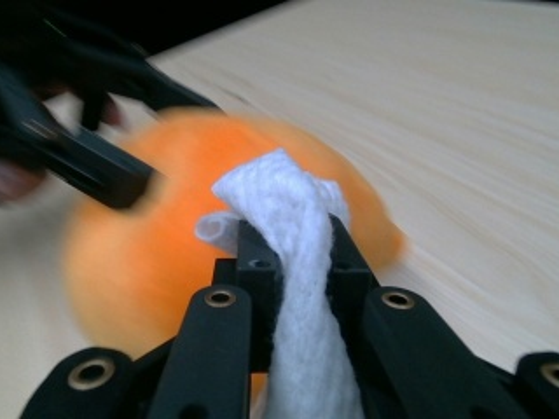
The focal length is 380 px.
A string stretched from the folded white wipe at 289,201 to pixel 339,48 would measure 386 millimetres.
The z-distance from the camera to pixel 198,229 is 103 millimetres.
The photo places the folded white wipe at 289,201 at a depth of 88 millimetres.
